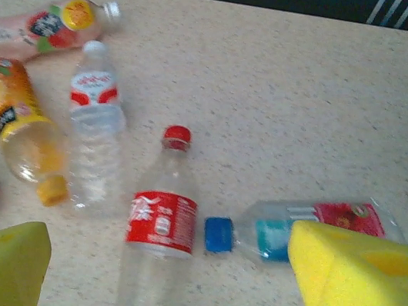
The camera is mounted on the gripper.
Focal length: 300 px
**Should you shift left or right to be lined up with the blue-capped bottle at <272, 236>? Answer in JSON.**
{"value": "right"}

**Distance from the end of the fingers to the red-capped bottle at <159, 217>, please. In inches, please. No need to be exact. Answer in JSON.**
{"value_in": 7}

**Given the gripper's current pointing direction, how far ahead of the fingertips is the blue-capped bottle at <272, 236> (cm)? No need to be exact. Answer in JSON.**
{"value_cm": 12}

